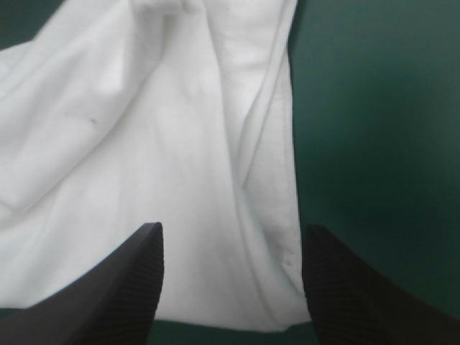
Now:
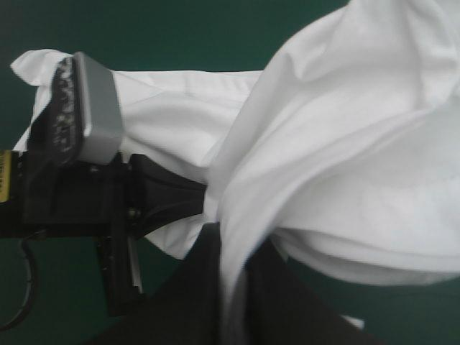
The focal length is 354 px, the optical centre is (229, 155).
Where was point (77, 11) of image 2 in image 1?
out of view
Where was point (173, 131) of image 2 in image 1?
out of view
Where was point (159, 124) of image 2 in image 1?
out of view
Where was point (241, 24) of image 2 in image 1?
out of view
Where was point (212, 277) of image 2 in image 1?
on the gripper
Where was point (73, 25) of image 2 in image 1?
out of view
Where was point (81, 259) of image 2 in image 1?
out of view
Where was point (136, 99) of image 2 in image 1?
out of view
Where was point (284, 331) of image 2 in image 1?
on the gripper
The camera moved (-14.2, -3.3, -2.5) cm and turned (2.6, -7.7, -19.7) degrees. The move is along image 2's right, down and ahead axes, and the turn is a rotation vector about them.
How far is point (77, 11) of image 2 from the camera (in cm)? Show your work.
Same point in image 1: out of view, so can't triangulate
Estimated depth ≈ 41.1 cm
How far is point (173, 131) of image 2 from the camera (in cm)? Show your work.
Same point in image 1: out of view, so can't triangulate
Estimated depth ≈ 30.9 cm
